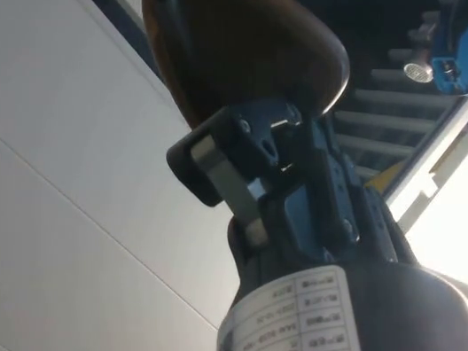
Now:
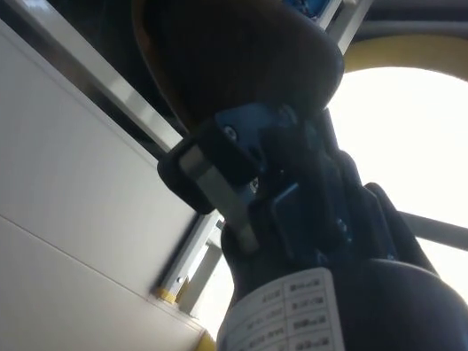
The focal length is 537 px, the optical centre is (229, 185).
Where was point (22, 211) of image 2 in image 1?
[144, 247]
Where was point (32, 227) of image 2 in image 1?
[150, 263]
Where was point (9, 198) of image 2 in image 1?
[134, 232]
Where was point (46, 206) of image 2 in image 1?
[166, 245]
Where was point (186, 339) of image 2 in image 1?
out of view
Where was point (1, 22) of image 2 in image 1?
[153, 76]
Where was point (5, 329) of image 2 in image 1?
out of view
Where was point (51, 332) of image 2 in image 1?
out of view
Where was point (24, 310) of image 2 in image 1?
[130, 341]
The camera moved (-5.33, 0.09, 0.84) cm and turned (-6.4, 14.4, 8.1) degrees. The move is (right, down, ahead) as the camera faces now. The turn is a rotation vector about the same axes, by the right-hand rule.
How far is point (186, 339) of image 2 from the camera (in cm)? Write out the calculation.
In image 1: out of view, so can't triangulate
Depth by eye ~ 219.9 cm
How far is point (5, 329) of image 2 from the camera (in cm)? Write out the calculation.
In image 1: out of view, so can't triangulate
Depth by eye ~ 144.0 cm
